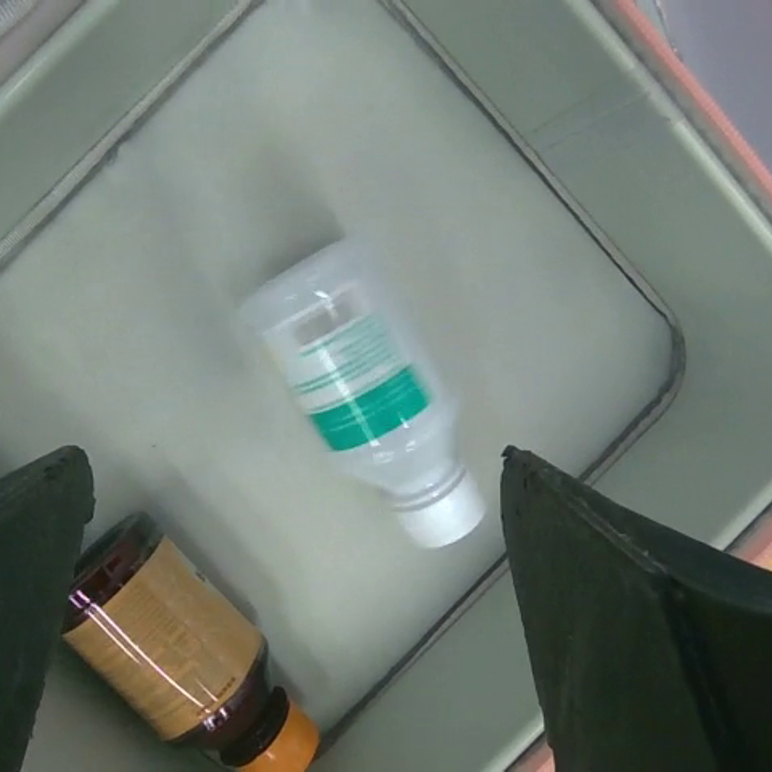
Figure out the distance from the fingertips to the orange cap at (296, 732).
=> 13.2 centimetres
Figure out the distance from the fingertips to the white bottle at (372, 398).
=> 6.6 centimetres
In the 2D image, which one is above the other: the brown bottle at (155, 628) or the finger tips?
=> the finger tips
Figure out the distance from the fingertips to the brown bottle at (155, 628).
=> 9.3 centimetres
